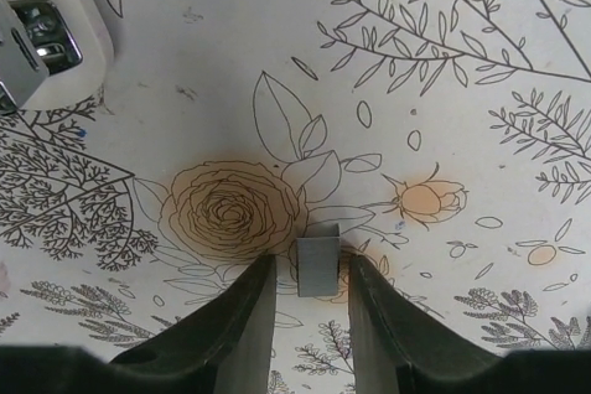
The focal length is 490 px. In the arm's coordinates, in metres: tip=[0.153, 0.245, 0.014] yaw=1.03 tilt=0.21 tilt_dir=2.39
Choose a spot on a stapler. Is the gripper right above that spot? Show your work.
Stapler: pixel (14, 36)
Going straight down, the gripper lands at: (311, 263)
Offset right in the image ≈ -0.050 m
Offset up in the image ≈ 0.080 m
Image right, in the arm's axes = (cos(yaw), sin(yaw)) = (cos(1.03), sin(1.03)) = (0.515, 0.857)
Image up, in the arm's axes = (-sin(yaw), cos(yaw)) = (-0.857, 0.515)
Move = offset right × image right + offset up × image up = -0.050 × (0.515, 0.857) + 0.080 × (-0.857, 0.515) = (-0.094, -0.002) m
Goal = tip + move = (0.153, 0.245) + (-0.094, -0.002) = (0.059, 0.243) m
Distance to move = √((-0.094)² + (-0.002)²) = 0.094 m
Lined up (within 0.02 m)? 0.094 ≥ 0.02, so no
